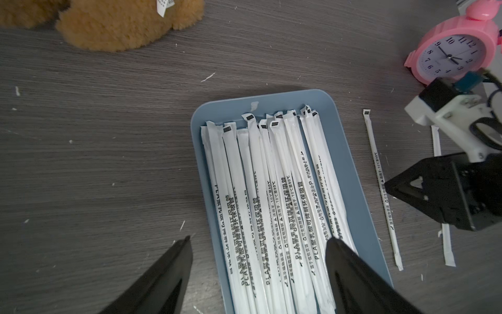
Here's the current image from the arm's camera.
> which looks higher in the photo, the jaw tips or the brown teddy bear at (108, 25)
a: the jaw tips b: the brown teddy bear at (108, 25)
b
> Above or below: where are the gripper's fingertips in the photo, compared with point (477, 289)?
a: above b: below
a
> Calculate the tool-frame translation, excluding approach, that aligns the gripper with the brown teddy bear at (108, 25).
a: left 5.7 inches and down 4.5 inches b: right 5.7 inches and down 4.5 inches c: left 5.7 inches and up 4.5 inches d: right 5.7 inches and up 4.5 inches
c
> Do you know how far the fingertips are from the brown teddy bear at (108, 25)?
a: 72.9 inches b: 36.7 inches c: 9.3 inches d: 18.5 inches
c
